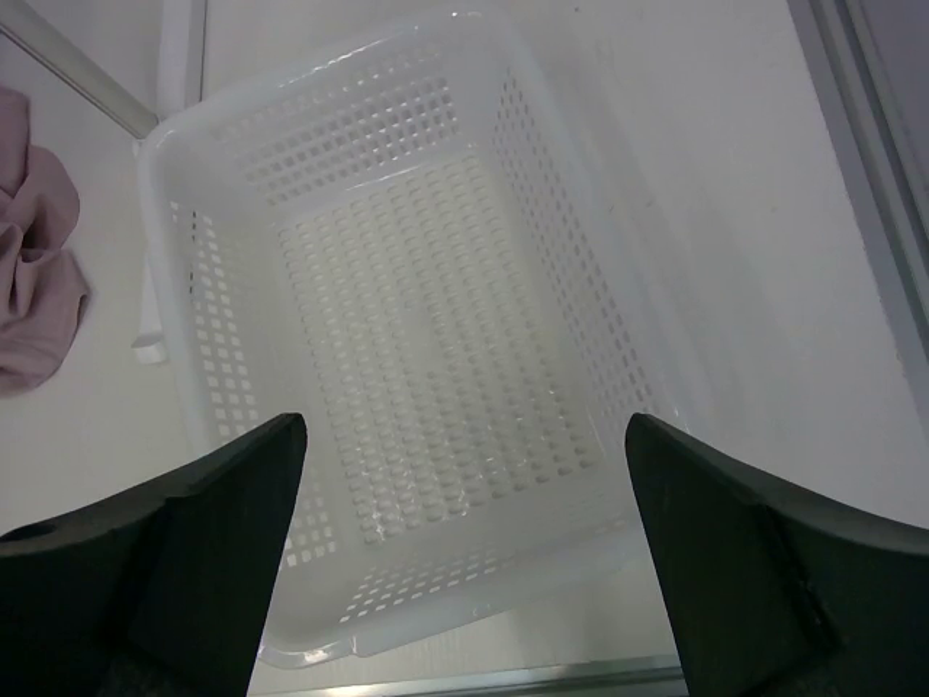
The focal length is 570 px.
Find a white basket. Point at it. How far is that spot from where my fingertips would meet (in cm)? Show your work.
Where the fingertips would meet: at (463, 429), depth ≈ 14.9 cm
White basket: at (392, 262), depth ≈ 43.8 cm
Ahead = object depth - fingertip depth = 43.8 - 14.9 = 28.9 cm
Right of the fingertips ≈ -5.8 cm
Down from the fingertips ≈ -9.1 cm
Distance = √(ahead² + right² + down²) = √(28.9² + (-5.8)² + (-9.1)²) = 30.8 cm
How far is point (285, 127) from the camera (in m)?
0.390
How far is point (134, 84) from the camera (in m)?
0.512
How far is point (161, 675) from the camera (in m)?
0.082
